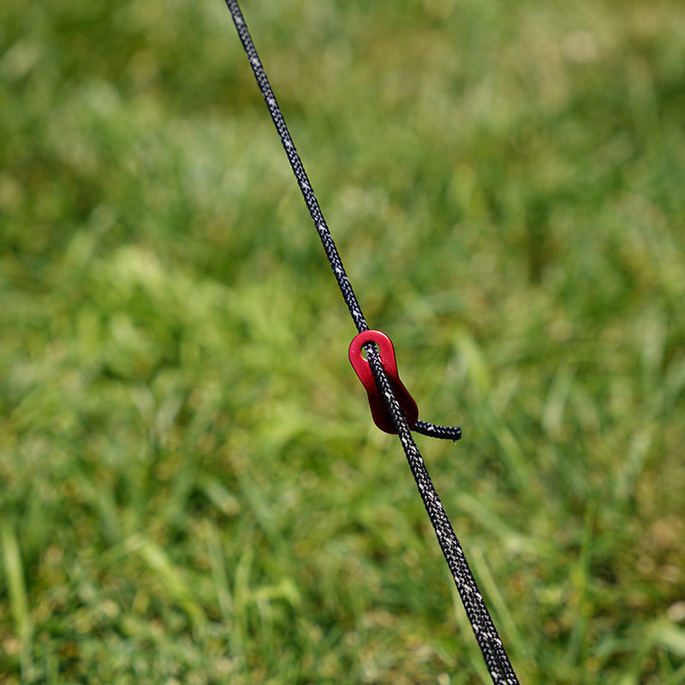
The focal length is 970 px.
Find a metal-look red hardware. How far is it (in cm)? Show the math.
Pixel: (371, 380)
Edge pixels: (362, 332), (396, 432)
Span in pixels = √((396 - 362)² + (432 - 332)²) = 106 px
Physical span ≈ 3.5 cm
Depth = focal length · physical span / span in pixels = 970 · 3.5 / 106 = 32.0 cm
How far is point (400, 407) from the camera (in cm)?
31.8
